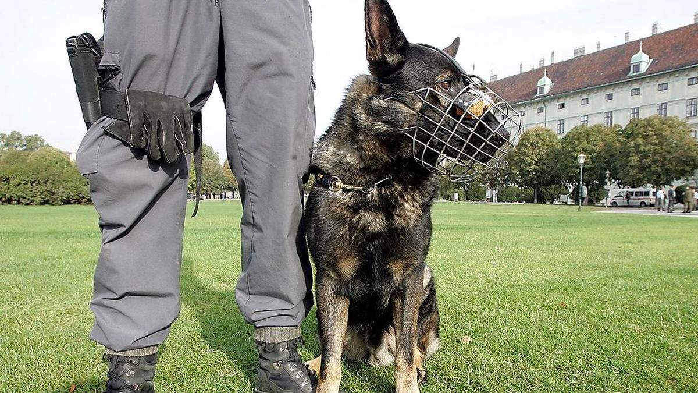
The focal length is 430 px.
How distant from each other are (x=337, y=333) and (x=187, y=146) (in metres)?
1.15

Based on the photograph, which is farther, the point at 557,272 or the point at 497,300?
the point at 557,272

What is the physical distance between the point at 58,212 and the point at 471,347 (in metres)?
25.1

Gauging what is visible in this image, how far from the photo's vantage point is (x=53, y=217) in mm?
17281

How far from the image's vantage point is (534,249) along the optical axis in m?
8.00

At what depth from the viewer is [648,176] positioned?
1620 inches

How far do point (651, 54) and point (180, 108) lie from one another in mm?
71723

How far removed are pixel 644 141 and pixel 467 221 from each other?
35814mm

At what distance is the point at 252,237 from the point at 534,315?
2489 millimetres

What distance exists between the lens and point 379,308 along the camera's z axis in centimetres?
234

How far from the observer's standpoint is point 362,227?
2.14 metres

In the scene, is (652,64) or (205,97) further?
(652,64)

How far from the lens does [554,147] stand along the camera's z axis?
171 feet

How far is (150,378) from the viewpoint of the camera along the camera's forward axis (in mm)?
1851

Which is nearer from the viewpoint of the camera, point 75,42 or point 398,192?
point 75,42

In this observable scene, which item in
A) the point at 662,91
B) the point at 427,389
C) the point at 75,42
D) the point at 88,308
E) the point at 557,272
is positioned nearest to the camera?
the point at 75,42

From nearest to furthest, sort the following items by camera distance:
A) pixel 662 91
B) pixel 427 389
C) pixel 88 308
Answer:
1. pixel 427 389
2. pixel 88 308
3. pixel 662 91

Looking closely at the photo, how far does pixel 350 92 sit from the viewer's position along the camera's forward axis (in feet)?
8.13

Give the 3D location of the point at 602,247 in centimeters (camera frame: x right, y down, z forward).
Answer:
(501, 100, 852)

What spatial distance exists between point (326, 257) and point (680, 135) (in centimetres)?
4996

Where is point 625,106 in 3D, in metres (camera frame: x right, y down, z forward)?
(38.72, -12.65, 60.56)

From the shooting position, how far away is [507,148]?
2.10 metres

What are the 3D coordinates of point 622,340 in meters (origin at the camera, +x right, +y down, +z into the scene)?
(1.77, 0.93, 2.79)
